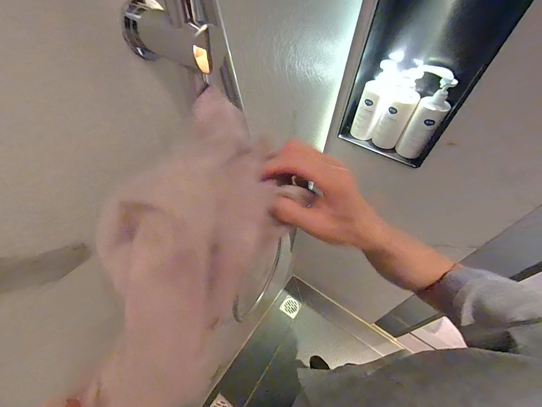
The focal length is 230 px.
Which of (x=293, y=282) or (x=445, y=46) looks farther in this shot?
(x=293, y=282)

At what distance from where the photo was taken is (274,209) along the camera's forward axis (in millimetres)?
205

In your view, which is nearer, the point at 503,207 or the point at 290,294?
the point at 503,207

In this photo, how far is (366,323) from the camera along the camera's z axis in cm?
130.0

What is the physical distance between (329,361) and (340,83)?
1.309 metres

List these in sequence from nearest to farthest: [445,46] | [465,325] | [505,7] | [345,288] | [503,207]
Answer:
[465,325] → [505,7] → [445,46] → [503,207] → [345,288]

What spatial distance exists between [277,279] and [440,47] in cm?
124.3

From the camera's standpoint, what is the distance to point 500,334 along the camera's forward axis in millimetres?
212

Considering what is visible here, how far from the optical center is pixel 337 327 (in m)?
1.322

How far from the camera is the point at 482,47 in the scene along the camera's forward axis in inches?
17.40

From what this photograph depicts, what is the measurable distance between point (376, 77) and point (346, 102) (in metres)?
0.087

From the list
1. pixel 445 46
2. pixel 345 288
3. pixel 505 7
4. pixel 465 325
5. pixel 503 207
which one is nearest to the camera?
pixel 465 325

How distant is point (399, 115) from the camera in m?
0.583

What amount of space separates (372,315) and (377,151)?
3.403ft

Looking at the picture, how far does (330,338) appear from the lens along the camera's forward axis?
4.250 feet

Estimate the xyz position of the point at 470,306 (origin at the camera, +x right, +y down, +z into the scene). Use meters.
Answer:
(0.226, 0.116, 0.264)

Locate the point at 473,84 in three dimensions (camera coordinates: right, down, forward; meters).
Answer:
(0.401, -0.235, 0.462)

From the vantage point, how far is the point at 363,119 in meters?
0.648

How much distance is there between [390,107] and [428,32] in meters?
0.185

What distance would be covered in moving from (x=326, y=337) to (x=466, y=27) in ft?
4.512

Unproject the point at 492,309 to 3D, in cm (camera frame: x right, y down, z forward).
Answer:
(23.6, 11.3, 24.8)

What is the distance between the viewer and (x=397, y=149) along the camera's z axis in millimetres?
652

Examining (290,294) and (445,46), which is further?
(290,294)
